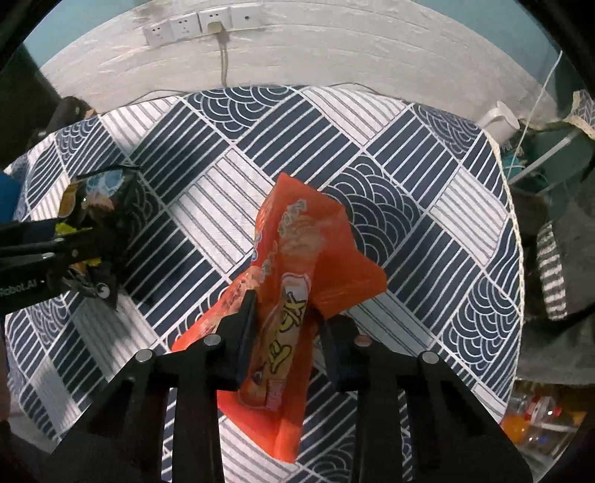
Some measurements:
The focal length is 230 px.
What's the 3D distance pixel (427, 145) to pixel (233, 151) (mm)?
Looks like 173 millimeters.
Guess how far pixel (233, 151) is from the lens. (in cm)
The depth is 17.1 centimeters.
